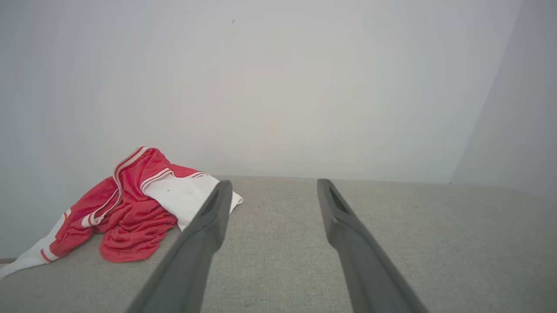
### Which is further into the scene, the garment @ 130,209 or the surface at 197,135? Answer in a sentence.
From the camera's viewpoint, the farther of the garment @ 130,209 and the surface at 197,135 is the surface at 197,135.

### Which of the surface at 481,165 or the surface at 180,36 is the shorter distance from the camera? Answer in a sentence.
Of the surface at 481,165 and the surface at 180,36, the one in front from the camera's view is the surface at 180,36.

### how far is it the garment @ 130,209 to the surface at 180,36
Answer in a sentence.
The vector from the garment @ 130,209 to the surface at 180,36 has a length of 45.0 cm.

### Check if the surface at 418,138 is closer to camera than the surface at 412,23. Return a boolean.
false

